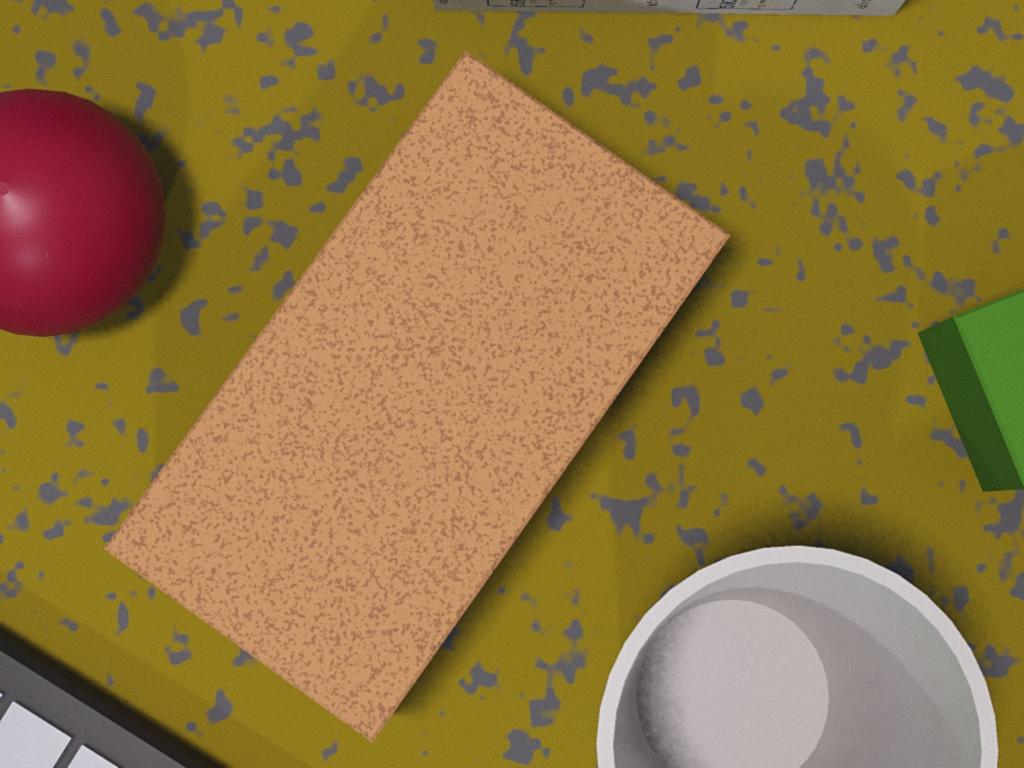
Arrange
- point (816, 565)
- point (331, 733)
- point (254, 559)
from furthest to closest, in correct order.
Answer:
point (331, 733), point (254, 559), point (816, 565)

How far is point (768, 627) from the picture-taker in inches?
15.75

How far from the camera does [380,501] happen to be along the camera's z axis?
354 millimetres

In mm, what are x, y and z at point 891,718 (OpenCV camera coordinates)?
(81, 72, 356)

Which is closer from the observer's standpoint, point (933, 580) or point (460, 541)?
point (460, 541)

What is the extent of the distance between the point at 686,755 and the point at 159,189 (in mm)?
182

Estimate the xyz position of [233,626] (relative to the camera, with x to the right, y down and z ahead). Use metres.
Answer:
(-0.059, 0.051, 0.352)

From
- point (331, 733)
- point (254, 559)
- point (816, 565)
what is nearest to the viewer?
point (816, 565)

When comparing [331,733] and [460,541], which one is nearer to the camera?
[460,541]

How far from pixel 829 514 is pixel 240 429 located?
0.481 ft

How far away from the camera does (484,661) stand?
40.3 centimetres

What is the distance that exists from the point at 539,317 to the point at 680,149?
80 millimetres

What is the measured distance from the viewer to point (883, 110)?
0.415 meters

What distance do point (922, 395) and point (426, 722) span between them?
0.145m

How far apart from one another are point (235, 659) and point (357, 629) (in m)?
0.063

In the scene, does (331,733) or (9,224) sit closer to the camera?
(9,224)

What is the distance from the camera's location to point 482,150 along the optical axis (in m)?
0.361

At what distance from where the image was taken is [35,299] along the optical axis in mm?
365

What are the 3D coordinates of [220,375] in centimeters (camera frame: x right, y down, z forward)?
(-7.2, -0.2, 40.9)

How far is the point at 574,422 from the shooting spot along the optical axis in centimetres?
35.6

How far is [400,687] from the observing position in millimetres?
351

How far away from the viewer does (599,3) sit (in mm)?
409

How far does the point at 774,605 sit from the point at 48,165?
0.634 feet
